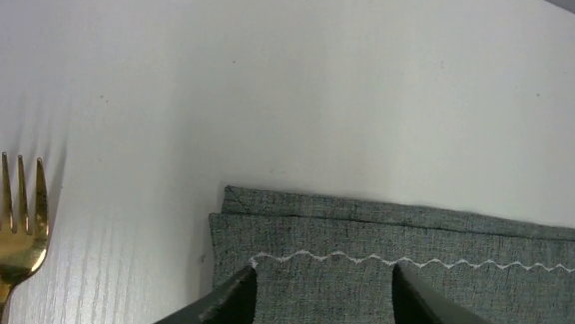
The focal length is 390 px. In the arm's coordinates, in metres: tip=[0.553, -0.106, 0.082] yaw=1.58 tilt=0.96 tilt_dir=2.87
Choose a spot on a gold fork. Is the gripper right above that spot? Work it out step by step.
Gold fork: pixel (21, 225)
Where the gripper would land: (277, 259)
Error right in the picture ≈ -0.113 m
Error up in the picture ≈ 0.017 m
Picture right, in the arm's axes = (cos(yaw), sin(yaw)) = (cos(1.58), sin(1.58)) = (-0.009, 1.000)
Picture up, in the arm's axes = (-sin(yaw), cos(yaw)) = (-1.000, -0.009)
Move = error right × picture right + error up × picture up = -0.113 × (-0.009, 1.000) + 0.017 × (-1.000, -0.009) = (-0.016, -0.113) m
Goal = tip + move = (0.553, -0.106) + (-0.016, -0.113) = (0.537, -0.219) m
Distance to move = √((-0.016)² + (-0.113)²) = 0.114 m
Lined up (within 0.02 m)? 0.114 ≥ 0.02, so no
